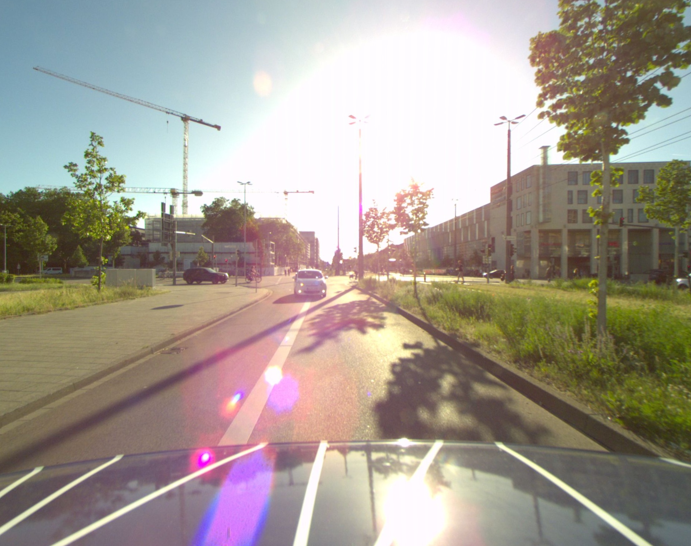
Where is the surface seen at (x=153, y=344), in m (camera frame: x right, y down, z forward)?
(-4.15, 1.53, 7.07)

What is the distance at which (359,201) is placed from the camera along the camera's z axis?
97.3 feet

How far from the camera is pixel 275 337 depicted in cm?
834

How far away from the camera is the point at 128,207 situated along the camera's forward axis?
14.3 meters

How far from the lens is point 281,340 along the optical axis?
26.1 ft

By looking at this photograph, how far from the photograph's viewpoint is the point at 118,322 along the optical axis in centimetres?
933

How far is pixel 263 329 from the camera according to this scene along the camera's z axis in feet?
30.5

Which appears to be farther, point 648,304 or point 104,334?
point 648,304

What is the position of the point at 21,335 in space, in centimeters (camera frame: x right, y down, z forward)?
(-747, 145, 738)

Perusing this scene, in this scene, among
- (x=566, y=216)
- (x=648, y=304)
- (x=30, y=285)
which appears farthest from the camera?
(x=566, y=216)

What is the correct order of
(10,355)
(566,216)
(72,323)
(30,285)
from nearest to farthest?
(10,355) < (72,323) < (30,285) < (566,216)

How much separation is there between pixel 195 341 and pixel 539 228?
7028 cm

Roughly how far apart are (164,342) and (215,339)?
3.93 ft

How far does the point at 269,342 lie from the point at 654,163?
83.3m

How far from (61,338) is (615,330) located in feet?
35.0

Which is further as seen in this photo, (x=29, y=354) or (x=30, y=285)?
(x=30, y=285)

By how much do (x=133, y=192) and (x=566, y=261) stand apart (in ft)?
233

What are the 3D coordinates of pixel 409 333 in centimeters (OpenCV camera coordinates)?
(157, 153, 878)

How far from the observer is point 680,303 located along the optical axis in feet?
43.3

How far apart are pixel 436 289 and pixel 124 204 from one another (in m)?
14.1

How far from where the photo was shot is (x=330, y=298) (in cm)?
1809

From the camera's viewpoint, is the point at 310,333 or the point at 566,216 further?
the point at 566,216

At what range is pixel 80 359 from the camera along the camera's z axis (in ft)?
19.0
